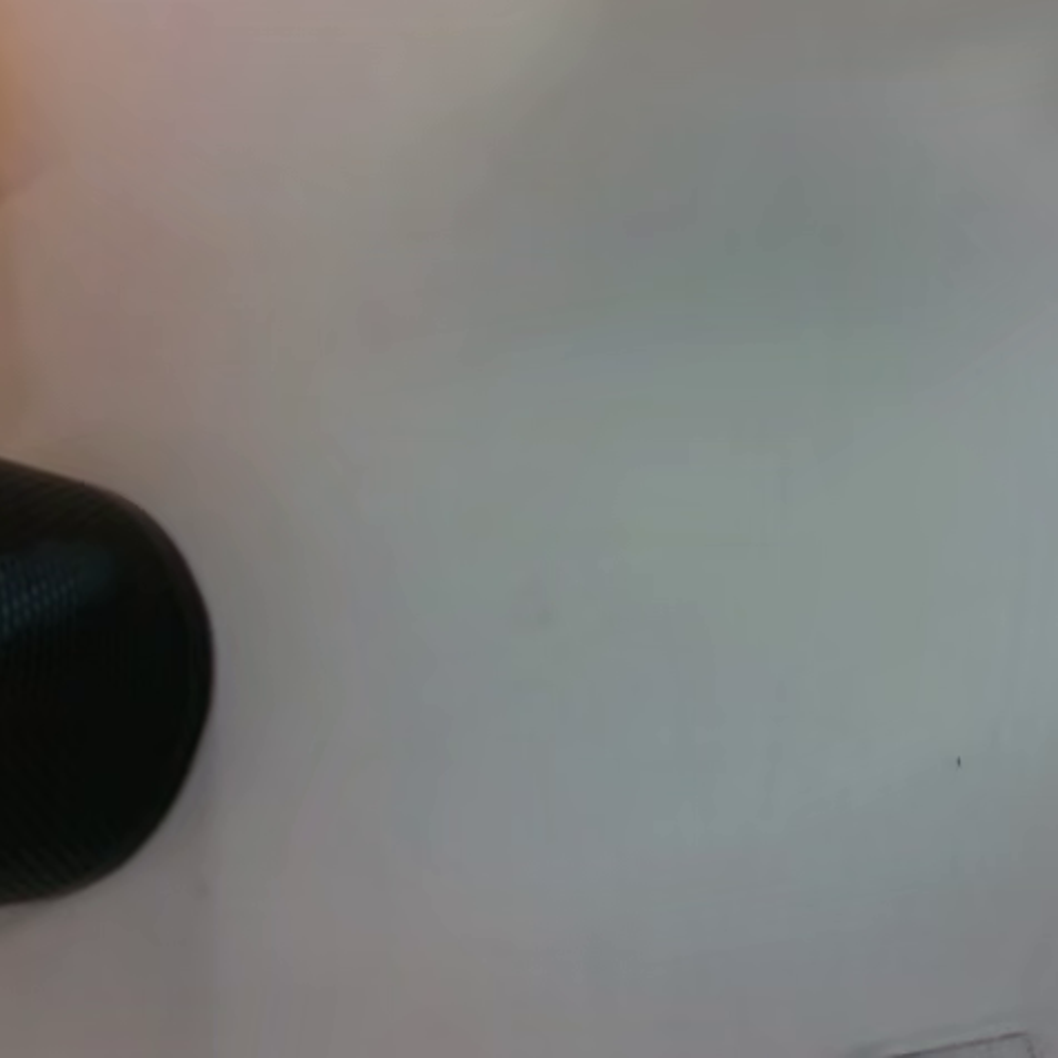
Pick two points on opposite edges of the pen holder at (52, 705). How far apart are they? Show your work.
Actual size ≈ 6.9 cm
Edge pixels: (77, 483), (77, 887)
Size in pixels = 887 − 483 = 404 px
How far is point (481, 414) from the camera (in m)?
0.236
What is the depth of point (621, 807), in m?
0.218
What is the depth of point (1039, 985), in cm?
19.7
